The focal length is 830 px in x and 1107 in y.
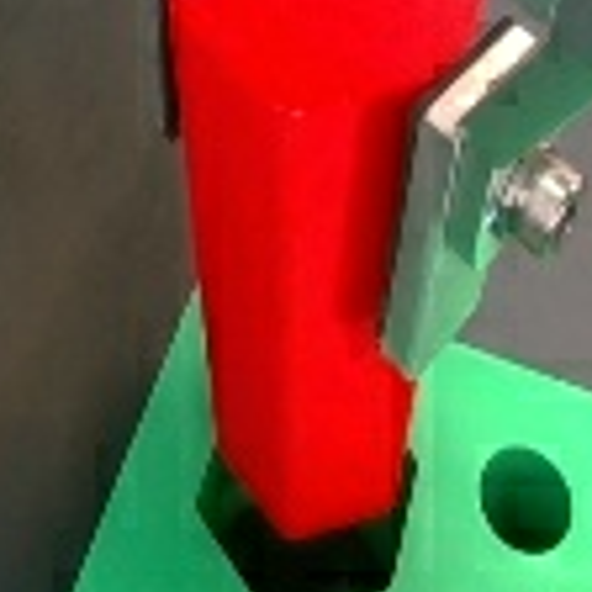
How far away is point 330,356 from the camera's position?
14.4cm

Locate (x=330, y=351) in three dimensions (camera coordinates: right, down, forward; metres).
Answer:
(0.006, 0.007, 0.143)

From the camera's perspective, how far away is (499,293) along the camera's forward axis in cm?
29.6

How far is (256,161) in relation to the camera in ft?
0.393

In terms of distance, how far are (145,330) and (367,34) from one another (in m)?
0.162

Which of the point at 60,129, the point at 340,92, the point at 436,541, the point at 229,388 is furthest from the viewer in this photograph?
the point at 60,129

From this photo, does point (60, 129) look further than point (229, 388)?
Yes

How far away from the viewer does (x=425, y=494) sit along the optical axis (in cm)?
20.0

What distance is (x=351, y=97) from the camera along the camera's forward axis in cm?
11.2

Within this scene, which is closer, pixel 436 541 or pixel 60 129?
pixel 436 541

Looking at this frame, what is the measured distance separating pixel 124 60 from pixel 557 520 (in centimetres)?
17.2

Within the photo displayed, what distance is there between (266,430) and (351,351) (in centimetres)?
2.3

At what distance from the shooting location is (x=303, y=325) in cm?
13.6

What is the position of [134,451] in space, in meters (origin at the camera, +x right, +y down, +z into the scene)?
(-0.040, 0.029, 0.203)

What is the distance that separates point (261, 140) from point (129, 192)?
0.525ft

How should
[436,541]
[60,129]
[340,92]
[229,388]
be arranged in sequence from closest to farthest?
1. [340,92]
2. [229,388]
3. [436,541]
4. [60,129]

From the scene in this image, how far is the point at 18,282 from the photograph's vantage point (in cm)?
23.2

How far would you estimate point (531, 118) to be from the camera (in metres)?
0.103

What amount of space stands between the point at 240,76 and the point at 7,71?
149mm

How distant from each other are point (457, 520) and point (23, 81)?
0.155 m

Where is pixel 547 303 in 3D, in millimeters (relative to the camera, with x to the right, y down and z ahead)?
(87, 2, 294)

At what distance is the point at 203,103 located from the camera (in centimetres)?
12.6
